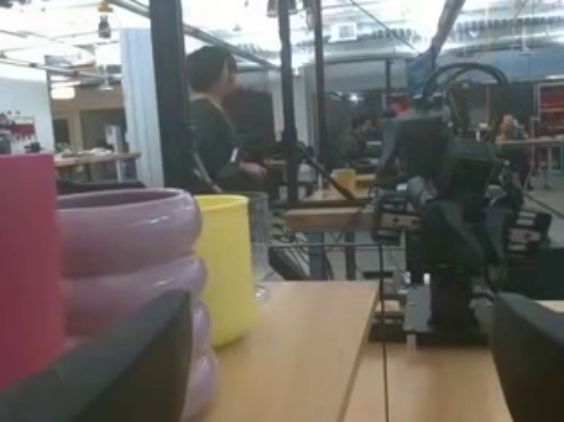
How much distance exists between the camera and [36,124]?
5459 millimetres

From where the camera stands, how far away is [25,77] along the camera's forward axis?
5.490 metres

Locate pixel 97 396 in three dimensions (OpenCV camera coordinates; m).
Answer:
(-0.022, 0.023, 0.070)

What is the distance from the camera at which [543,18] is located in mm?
5655

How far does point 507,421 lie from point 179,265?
0.404 m

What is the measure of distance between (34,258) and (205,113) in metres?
2.662

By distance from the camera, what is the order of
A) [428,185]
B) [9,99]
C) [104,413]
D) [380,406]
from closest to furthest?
[104,413] < [380,406] < [428,185] < [9,99]

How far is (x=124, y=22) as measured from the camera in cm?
549.6

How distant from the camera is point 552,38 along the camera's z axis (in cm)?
568.4

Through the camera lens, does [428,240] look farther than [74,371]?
Yes

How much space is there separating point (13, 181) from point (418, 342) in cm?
65.1

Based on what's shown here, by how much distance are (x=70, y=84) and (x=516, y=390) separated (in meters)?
5.891

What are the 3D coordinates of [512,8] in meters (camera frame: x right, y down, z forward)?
(2.194, -1.926, 5.637)

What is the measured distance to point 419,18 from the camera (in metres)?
5.549

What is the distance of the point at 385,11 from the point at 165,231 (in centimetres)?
567.9

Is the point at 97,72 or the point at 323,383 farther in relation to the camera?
the point at 97,72

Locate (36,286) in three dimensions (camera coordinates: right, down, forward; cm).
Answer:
(-7.6, 2.4, 18.1)

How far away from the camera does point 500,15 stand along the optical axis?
222.28 inches

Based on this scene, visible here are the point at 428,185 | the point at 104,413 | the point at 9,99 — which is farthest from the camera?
the point at 9,99

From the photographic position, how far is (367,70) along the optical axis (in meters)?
5.464

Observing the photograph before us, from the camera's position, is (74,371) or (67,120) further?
(67,120)

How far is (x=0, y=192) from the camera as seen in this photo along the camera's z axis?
168 mm

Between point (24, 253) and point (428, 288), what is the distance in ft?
2.165
